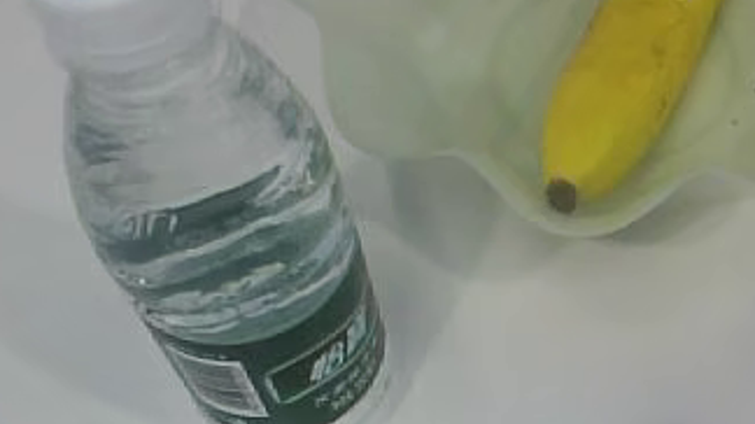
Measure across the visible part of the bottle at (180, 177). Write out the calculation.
Real size ≈ 5.6 cm
Edge pixels: (77, 214), (321, 127)
Size in the image = sqrt((321 - 77)^2 + (214 - 127)^2) = 259 px
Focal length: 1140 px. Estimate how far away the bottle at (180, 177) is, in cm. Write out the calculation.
Distance = focal length * real size / size in the image = 1140 * 5.6 / 259 = 24.6 cm
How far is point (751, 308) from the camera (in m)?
0.375
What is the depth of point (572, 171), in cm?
35.5
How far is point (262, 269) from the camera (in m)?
0.262
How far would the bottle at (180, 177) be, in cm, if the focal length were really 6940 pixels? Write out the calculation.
Distance = focal length * real size / size in the image = 6940 * 5.6 / 259 = 150.1 cm
